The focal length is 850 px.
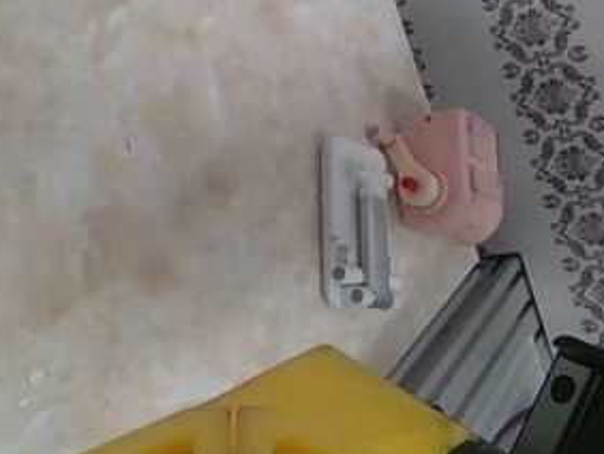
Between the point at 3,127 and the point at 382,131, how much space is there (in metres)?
0.308

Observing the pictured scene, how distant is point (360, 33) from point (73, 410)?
0.355 m

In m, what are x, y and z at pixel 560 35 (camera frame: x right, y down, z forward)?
(0.205, -0.153, 0.678)

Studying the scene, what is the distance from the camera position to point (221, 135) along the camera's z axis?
0.469m

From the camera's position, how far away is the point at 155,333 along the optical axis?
1.352 feet

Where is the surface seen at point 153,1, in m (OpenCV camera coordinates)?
(-0.079, -0.120, 0.437)

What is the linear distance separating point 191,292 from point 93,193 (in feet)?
0.257

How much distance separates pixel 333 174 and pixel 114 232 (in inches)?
7.04

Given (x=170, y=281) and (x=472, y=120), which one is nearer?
(x=170, y=281)

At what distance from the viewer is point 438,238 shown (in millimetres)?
660

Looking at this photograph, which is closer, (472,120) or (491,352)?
(472,120)

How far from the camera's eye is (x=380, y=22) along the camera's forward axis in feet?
2.079

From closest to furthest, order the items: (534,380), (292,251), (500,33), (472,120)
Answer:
1. (292,251)
2. (472,120)
3. (500,33)
4. (534,380)

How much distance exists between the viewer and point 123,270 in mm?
399

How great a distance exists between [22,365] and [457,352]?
38.7 cm

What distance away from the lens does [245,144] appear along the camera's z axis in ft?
1.589

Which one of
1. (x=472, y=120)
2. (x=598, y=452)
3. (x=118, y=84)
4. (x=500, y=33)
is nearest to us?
(x=598, y=452)

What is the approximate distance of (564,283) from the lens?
765mm

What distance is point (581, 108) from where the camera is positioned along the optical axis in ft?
2.278

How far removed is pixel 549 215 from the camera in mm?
746

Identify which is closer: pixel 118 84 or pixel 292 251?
pixel 118 84

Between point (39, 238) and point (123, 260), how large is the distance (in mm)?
49

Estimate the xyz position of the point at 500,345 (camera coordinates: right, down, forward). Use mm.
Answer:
(161, 96, 719)
